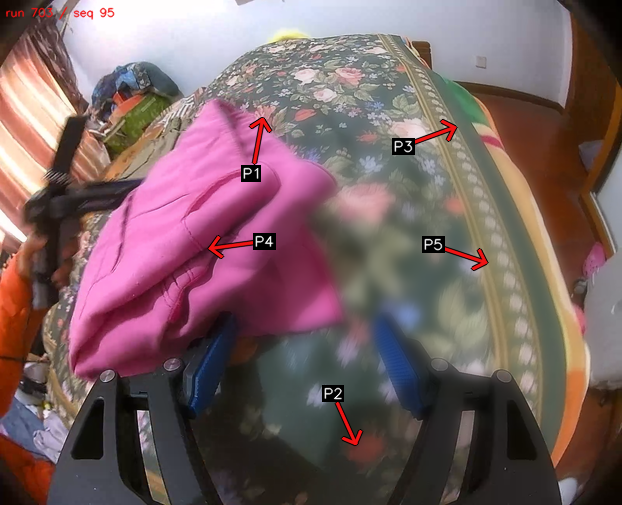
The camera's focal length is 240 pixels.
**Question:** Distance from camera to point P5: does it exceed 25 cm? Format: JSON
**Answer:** {"estimate": false}

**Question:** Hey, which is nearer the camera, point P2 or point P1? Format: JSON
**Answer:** {"estimate": "point P2"}

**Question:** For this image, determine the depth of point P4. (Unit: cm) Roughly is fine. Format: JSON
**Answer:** {"estimate_cm": 10}

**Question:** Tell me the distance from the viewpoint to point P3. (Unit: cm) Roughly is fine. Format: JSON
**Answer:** {"estimate_cm": 22}

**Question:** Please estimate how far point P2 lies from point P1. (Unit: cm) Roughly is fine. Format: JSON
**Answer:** {"estimate_cm": 37}

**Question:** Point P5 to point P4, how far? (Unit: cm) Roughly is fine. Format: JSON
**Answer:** {"estimate_cm": 18}

